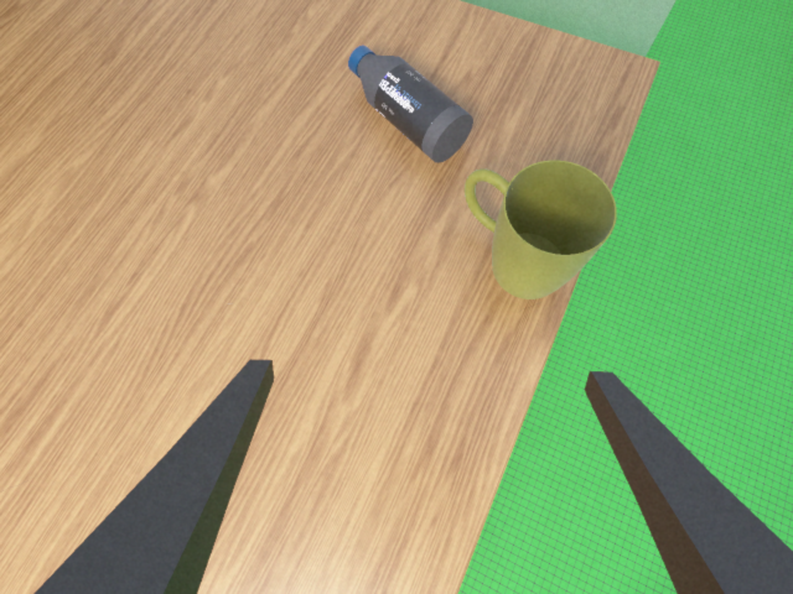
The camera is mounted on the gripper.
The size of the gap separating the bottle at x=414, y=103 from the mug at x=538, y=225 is 2.5 inches.
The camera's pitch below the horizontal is 69°.
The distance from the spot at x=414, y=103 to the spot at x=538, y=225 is 6.7 inches.
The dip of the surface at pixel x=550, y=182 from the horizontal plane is 89°.
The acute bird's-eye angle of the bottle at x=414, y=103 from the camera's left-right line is 49°.
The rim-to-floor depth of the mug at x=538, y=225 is 4.1 inches.
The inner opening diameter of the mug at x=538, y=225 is 3.2 inches.
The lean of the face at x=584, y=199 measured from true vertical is 1°.
